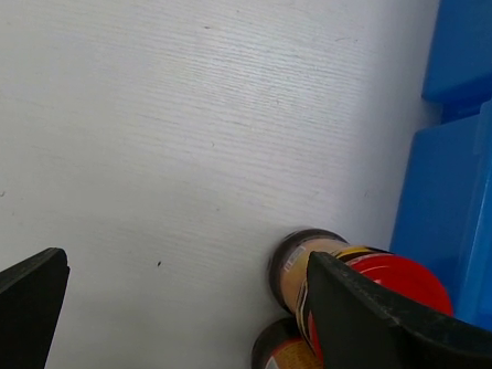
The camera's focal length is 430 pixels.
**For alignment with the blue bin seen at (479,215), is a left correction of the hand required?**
no

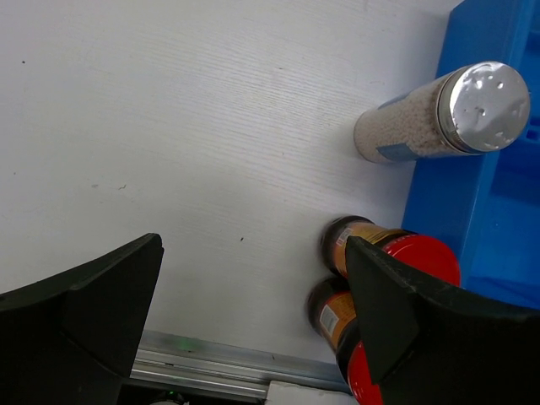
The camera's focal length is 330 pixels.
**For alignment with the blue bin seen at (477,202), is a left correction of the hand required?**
no

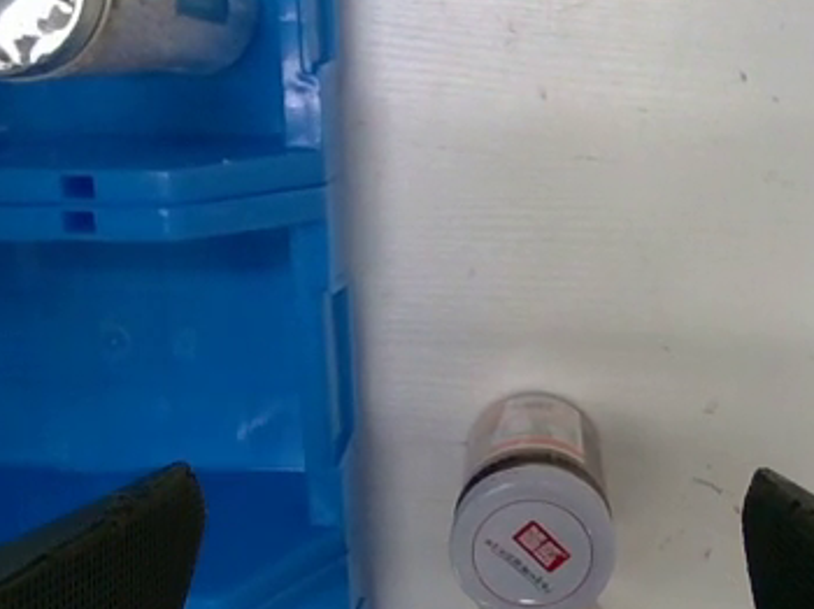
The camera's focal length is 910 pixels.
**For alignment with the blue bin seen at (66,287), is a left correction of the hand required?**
yes

